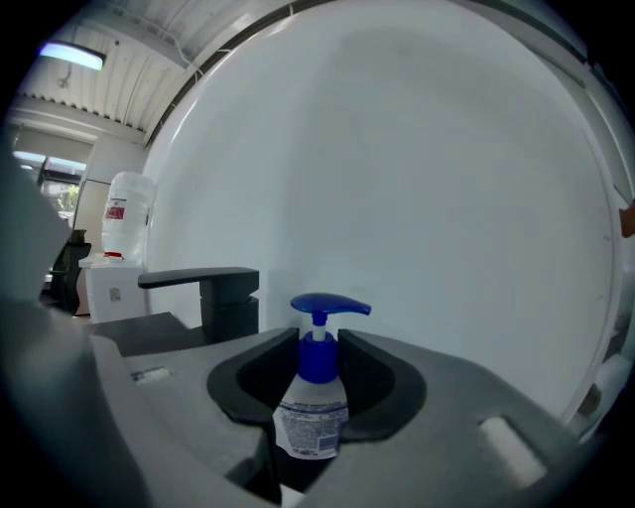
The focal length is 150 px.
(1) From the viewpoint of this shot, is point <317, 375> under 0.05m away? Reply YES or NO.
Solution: NO
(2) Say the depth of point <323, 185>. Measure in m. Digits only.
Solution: 0.17
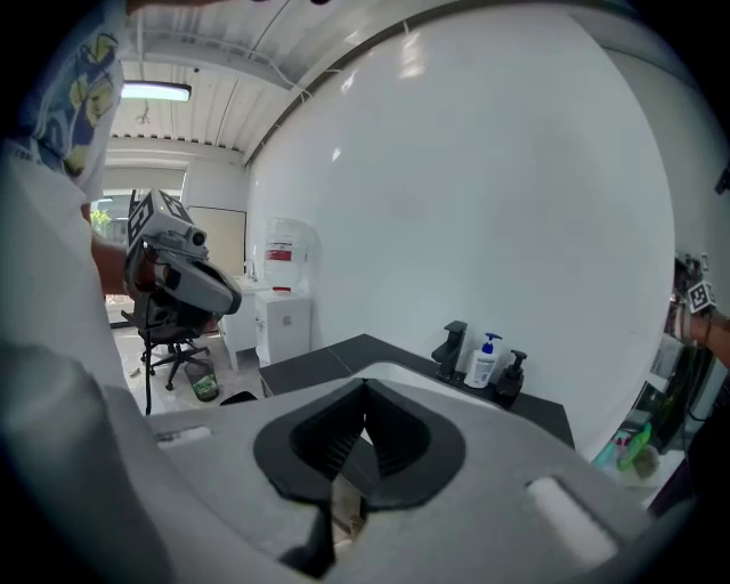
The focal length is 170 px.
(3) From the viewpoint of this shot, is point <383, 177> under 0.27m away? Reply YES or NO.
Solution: NO
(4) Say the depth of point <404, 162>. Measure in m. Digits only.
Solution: 0.60
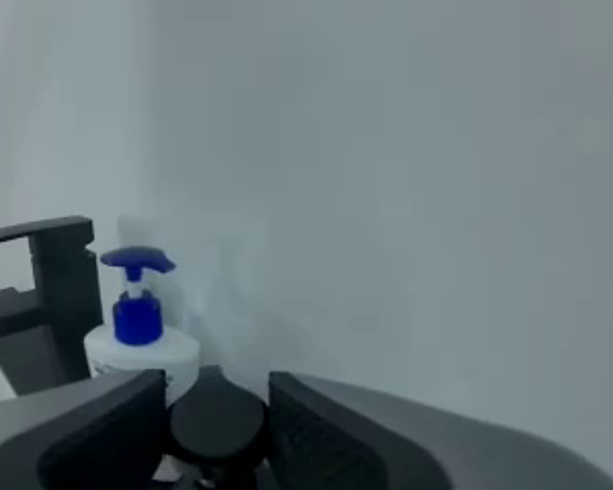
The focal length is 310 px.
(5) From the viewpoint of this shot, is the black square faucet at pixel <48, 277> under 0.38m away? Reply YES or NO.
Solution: YES
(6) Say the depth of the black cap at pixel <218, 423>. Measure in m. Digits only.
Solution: 0.10
